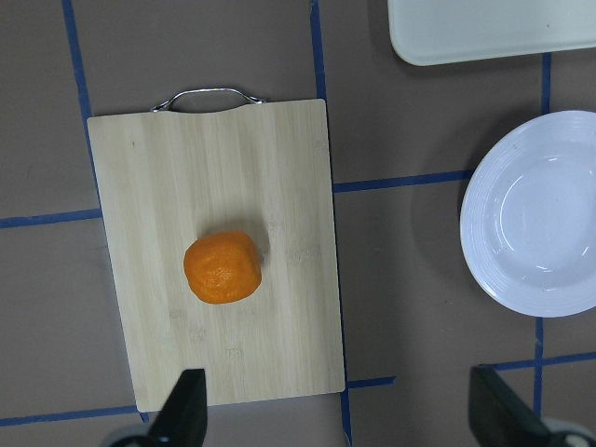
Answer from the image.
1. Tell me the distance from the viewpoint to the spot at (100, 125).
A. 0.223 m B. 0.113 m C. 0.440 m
C
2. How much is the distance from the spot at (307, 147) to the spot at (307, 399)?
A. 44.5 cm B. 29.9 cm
B
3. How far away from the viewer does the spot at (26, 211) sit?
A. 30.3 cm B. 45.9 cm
B
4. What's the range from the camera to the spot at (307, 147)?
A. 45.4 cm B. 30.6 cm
A
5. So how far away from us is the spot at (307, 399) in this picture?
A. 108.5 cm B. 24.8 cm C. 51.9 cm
C
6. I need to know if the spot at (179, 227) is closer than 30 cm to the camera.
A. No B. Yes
A
